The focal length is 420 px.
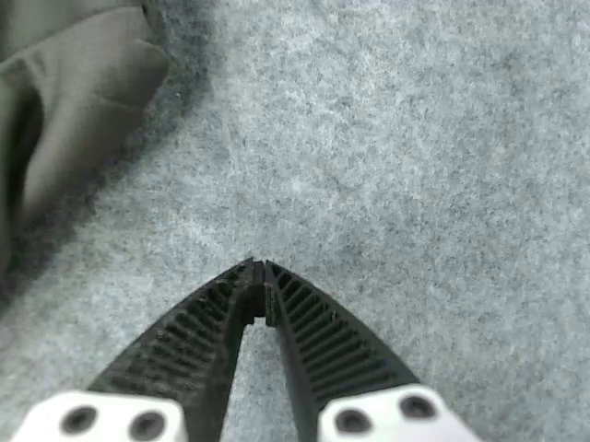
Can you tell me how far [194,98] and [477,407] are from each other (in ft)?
0.51

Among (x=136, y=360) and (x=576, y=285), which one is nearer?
(x=136, y=360)

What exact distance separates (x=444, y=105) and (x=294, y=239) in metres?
0.08

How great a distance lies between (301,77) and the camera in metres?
0.16

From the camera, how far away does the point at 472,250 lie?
15.9cm

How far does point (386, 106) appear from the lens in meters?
0.16

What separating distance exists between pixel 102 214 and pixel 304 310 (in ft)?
0.27

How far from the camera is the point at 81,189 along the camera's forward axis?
14.7 centimetres

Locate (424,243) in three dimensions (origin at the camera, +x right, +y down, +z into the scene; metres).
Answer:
(0.051, 0.011, 0.157)

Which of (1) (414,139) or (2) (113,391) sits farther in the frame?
(1) (414,139)

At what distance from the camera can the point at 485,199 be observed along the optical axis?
16.1 centimetres

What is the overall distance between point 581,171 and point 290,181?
11.5cm

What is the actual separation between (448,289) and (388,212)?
1.45 inches

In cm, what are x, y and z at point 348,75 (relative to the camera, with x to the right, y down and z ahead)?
(2.2, -5.2, 15.7)

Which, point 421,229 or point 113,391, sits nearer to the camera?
point 113,391

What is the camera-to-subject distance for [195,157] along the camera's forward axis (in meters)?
0.15

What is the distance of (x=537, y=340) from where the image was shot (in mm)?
160

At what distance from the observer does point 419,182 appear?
0.16 meters

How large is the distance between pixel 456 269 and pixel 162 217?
0.11 meters

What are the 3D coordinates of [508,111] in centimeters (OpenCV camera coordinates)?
(8.5, -4.0, 16.3)

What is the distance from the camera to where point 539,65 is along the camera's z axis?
0.542ft
